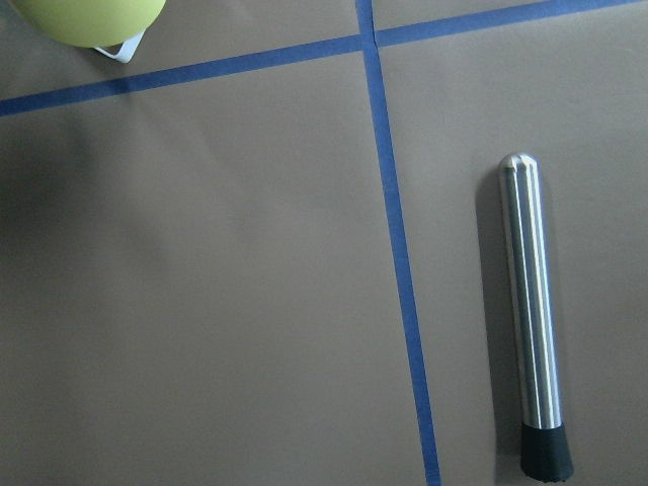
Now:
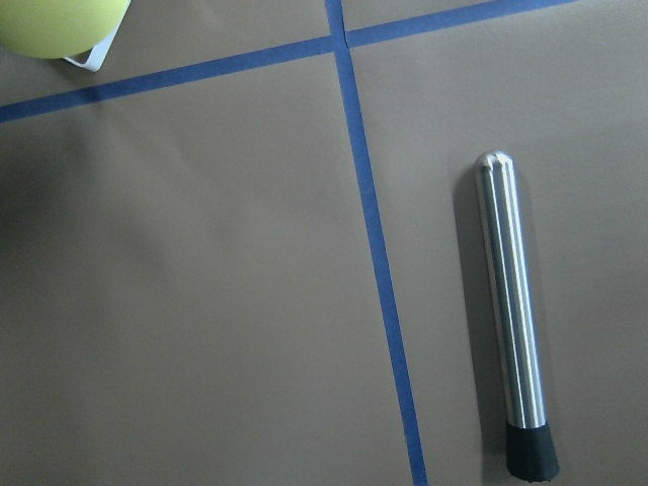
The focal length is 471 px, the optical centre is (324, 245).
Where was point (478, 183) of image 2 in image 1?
[501, 184]
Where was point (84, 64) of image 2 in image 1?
[115, 55]
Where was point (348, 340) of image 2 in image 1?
[367, 337]
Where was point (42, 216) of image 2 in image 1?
[66, 204]
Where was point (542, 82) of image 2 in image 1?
[567, 86]
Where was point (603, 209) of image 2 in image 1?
[624, 213]
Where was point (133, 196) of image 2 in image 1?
[158, 188]
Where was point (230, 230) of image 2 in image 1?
[253, 224]
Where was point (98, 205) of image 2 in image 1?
[123, 195]
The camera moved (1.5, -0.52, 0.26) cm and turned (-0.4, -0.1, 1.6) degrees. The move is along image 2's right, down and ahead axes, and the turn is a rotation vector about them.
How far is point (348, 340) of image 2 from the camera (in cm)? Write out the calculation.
Match in image 1: (367, 337)
Lens distortion: small
With the camera's turn undone = (367, 337) rotated by (0.4, 0.1, -1.6) degrees = (370, 332)
Disparity in x = 370 - 348 = 22 px
Pixels from centre = 370 - 324 = 46 px
Depth = (focal length * move right - pixels from centre * move ahead) / disparity = (471 * 1.5 - 46 * 0.26) / 22 = (706.5 - 11.96) / 22 = 694.54 / 22 = 31.6 cm
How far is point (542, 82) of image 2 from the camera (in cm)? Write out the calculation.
Match in image 1: (567, 86)
Lens distortion: small
With the camera's turn undone = (567, 86) rotated by (0.4, 0.1, -1.6) degrees = (564, 75)
Disparity in x = 564 - 542 = 22 px
Pixels from centre = 564 - 324 = 240 px
Depth = (focal length * move right - pixels from centre * move ahead) / disparity = (471 * 1.5 - 240 * 0.26) / 22 = (706.5 - 62.4) / 22 = 644.1 / 22 = 29.3 cm
